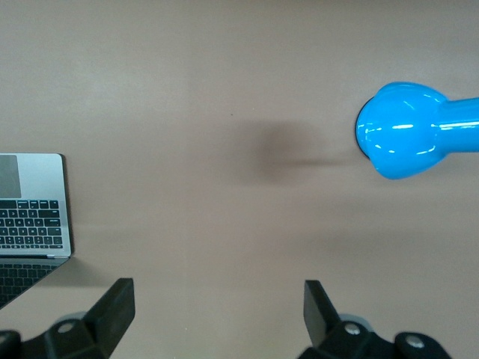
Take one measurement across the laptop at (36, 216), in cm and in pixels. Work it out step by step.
Actual span ~ 23.7 cm
Opposite edges: (36, 153), (36, 282)
Span in pixels = 282 - 153 = 129 px
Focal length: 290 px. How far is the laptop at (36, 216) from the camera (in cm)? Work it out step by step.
Distance from the camera = focal length * actual span / span in pixels = 290 * 23.7 / 129 = 53.3 cm
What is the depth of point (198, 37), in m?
0.53
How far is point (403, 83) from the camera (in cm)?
34.5
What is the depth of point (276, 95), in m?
0.55
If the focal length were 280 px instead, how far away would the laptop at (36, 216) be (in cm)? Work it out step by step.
Distance from the camera = focal length * actual span / span in pixels = 280 * 23.7 / 129 = 51.4 cm
